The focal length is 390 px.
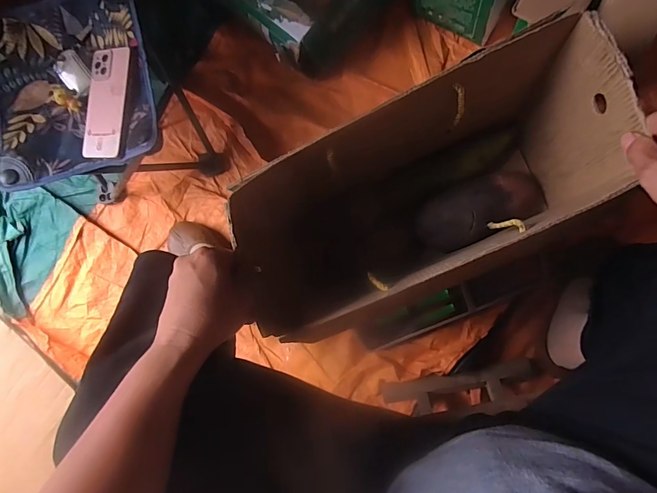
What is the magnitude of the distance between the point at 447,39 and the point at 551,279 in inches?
17.60

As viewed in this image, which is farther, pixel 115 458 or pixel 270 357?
pixel 270 357

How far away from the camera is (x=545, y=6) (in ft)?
1.345

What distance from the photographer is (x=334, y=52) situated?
66.1 cm

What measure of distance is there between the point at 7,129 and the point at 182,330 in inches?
21.83

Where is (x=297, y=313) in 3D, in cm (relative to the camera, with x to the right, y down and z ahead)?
(-4.3, 9.4, 55.3)

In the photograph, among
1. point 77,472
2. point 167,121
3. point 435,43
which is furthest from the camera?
point 167,121

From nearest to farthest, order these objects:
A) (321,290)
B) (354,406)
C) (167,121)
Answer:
(354,406), (321,290), (167,121)

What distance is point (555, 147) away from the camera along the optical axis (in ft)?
1.529

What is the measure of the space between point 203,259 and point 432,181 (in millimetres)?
362

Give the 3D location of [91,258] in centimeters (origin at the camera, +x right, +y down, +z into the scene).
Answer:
(-48.6, 2.4, 80.9)

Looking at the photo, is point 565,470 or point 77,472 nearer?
point 77,472

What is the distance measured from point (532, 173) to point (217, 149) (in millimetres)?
549

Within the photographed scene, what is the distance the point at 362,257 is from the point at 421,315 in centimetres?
15.8

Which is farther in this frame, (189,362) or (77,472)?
(189,362)

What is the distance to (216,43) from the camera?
2.492 feet

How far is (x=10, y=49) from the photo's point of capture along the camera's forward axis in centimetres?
60.9

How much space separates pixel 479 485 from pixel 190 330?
25.3cm

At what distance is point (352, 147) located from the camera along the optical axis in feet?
1.860

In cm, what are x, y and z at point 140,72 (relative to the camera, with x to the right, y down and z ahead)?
(-27.1, -25.1, 56.9)

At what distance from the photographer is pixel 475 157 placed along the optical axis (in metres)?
0.545

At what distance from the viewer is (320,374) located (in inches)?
28.42

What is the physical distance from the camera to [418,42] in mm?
701
